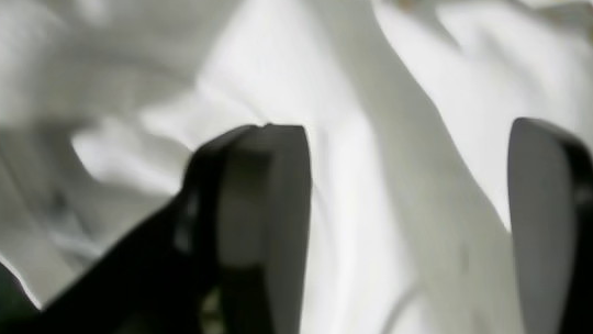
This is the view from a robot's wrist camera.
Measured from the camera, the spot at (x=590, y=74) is 32 centimetres away.
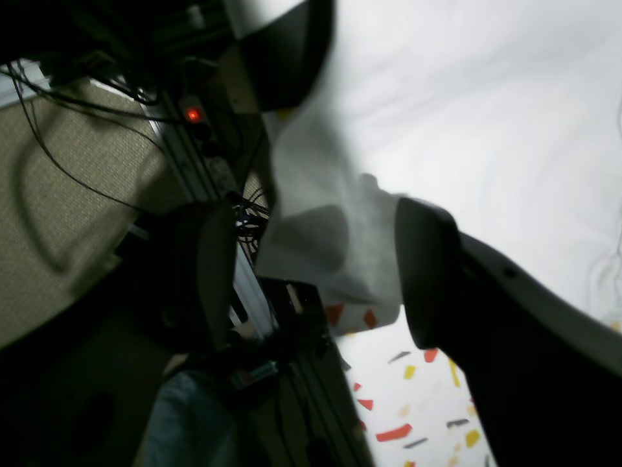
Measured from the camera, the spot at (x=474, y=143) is 16 centimetres away.
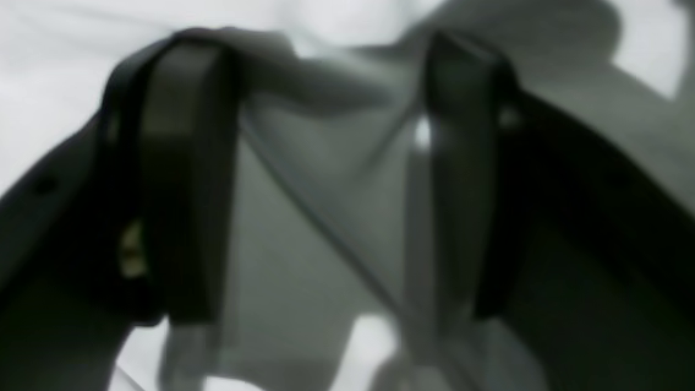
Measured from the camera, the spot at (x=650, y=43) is 12 centimetres away.
